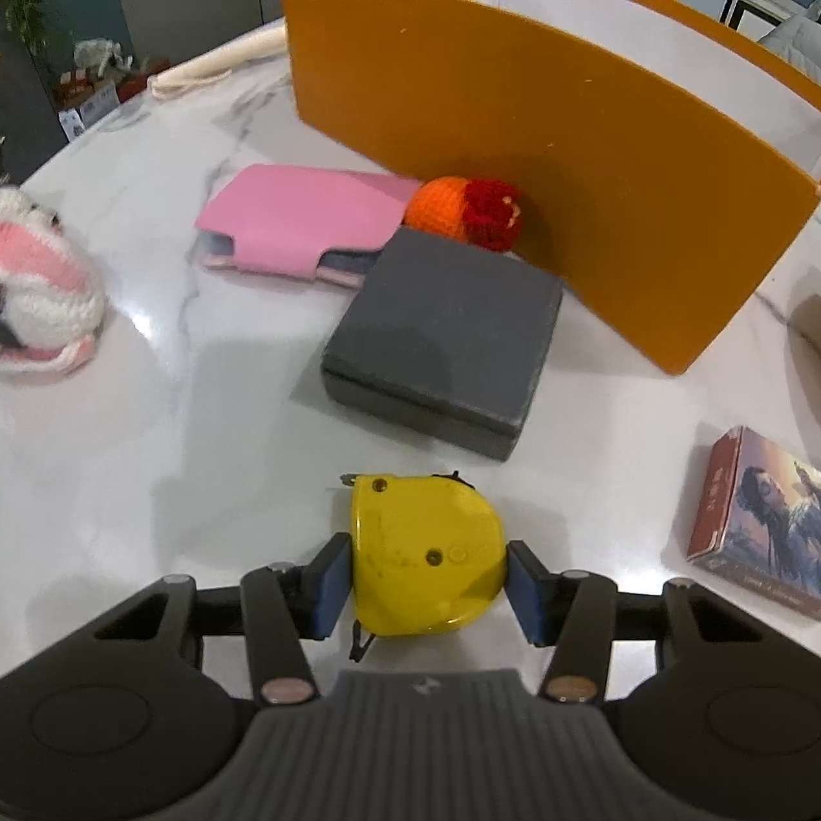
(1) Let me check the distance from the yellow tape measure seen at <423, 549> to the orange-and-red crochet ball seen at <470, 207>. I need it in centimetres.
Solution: Straight line: 13.8 centimetres.
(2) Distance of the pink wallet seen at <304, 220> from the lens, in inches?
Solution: Estimated at 7.9 inches.
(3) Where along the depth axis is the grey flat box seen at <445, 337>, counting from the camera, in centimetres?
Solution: Somewhere near 16.5 centimetres.
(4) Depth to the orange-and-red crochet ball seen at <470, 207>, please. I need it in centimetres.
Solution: The camera is 18.4 centimetres from the orange-and-red crochet ball seen at <470, 207>.
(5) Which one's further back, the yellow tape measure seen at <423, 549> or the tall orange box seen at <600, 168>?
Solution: The tall orange box is further.
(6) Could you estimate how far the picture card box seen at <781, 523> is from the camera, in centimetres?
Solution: Roughly 15.1 centimetres from the viewpoint.
